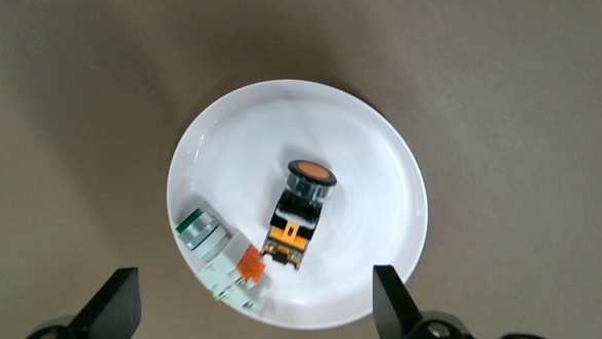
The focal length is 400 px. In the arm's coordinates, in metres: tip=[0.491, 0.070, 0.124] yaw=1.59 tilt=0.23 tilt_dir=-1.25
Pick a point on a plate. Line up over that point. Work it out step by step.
Plate: pixel (372, 178)
Spot straight below the gripper: (296, 194)
Gap right in the image ≈ 0.048 m
Gap up in the image ≈ 0.005 m
Image right, in the arm's axes = (cos(yaw), sin(yaw)) = (cos(1.59), sin(1.59)) = (-0.019, 1.000)
Image up, in the arm's axes = (-sin(yaw), cos(yaw)) = (-1.000, -0.019)
Move = gap right × image right + gap up × image up = 0.048 × (-0.019, 1.000) + 0.005 × (-1.000, -0.019) = (-0.006, 0.048) m
Target = tip + move = (0.491, 0.070) + (-0.006, 0.048) = (0.485, 0.118) m
Distance to move = √((-0.006)² + 0.048²) = 0.048 m
Already lined up (within 0.02 m)? 0.048 ≥ 0.02, so no
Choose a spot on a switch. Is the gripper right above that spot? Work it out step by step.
Switch: pixel (300, 213)
Spot straight below the gripper: (296, 194)
Gap right in the image ≈ 0.004 m
Gap up in the image ≈ -0.011 m
Image right, in the arm's axes = (cos(yaw), sin(yaw)) = (cos(1.59), sin(1.59)) = (-0.019, 1.000)
Image up, in the arm's axes = (-sin(yaw), cos(yaw)) = (-1.000, -0.019)
Move = gap right × image right + gap up × image up = 0.004 × (-0.019, 1.000) + (-0.011) × (-1.000, -0.019) = (0.011, 0.004) m
Target = tip + move = (0.491, 0.070) + (0.011, 0.004) = (0.502, 0.074) m
Distance to move = √(0.011² + 0.004²) = 0.012 m
Lined up (within 0.02 m)? 0.012 < 0.02, so yes
